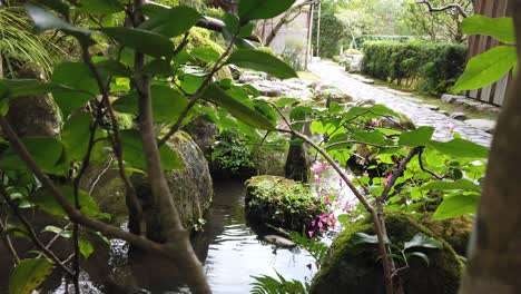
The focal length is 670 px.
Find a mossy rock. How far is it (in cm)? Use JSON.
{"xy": [178, 183], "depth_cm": 464.3}
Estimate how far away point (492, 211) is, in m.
2.499
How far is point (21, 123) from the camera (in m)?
4.850
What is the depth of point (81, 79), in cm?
271.0
